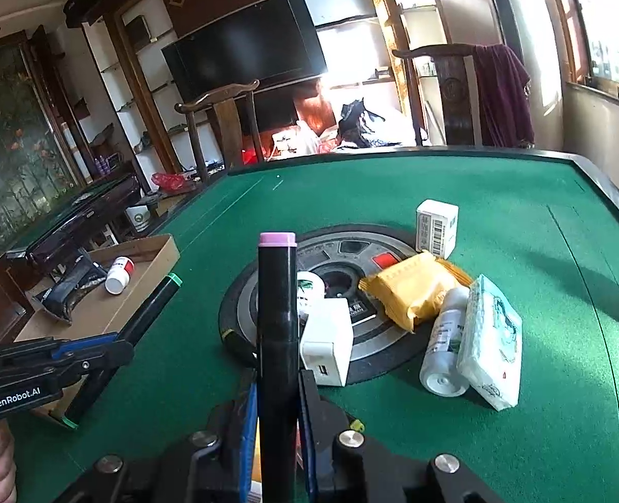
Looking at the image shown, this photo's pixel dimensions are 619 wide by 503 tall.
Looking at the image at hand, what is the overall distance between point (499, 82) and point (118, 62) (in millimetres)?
3066

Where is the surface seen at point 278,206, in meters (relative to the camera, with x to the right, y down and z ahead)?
(-0.050, -0.074, 0.512)

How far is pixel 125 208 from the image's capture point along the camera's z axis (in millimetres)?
1699

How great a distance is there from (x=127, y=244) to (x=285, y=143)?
2.040m

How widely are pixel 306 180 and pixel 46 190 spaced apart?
312.6 centimetres

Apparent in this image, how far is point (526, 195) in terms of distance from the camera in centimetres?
37.9

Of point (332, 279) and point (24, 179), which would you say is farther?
point (24, 179)

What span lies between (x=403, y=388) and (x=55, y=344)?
26.4cm

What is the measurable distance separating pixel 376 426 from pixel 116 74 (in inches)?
132.87

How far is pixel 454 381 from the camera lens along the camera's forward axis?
17.1 cm

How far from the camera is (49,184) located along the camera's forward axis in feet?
7.579

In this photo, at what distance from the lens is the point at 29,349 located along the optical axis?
0.512ft

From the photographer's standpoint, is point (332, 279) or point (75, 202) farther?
point (75, 202)

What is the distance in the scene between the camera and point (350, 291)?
29.0 centimetres

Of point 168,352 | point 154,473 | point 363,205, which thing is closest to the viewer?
point 154,473

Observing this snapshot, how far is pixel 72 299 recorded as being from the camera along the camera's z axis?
0.363 metres

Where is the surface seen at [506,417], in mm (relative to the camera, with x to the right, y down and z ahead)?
(131, 99, 153)

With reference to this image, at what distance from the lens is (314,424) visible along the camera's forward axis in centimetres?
7.9

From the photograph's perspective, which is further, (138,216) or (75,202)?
(138,216)

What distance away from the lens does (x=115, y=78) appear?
90.50 inches

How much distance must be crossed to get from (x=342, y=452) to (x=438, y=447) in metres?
0.129

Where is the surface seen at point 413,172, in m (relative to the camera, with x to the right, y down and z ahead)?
(0.180, -0.139, 0.511)

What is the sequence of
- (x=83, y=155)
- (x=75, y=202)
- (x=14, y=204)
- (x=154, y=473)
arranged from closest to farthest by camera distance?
(x=154, y=473) → (x=75, y=202) → (x=14, y=204) → (x=83, y=155)
